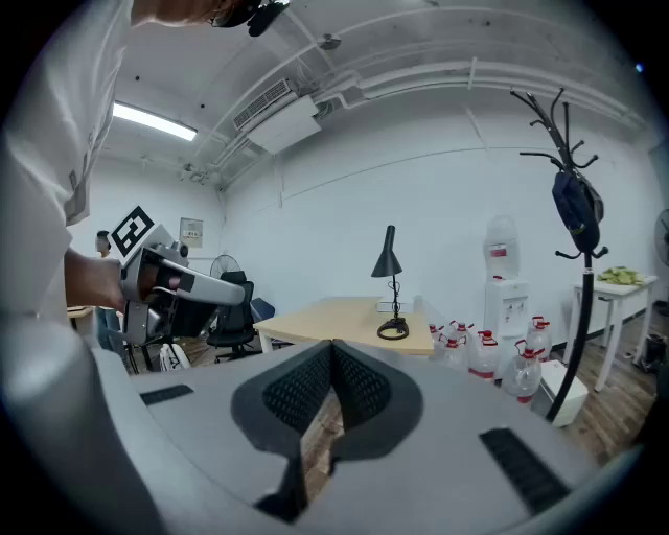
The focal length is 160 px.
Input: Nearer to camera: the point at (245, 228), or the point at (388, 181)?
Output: The point at (388, 181) is the nearer one.
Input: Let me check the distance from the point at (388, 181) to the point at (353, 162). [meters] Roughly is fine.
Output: 0.5 m
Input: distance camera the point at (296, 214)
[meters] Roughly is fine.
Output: I'd say 2.1 m.
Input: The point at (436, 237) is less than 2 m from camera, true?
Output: yep
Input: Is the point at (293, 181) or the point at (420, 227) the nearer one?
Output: Looks like the point at (420, 227).
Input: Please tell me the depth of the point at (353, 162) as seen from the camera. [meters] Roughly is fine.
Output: Around 1.7 m.
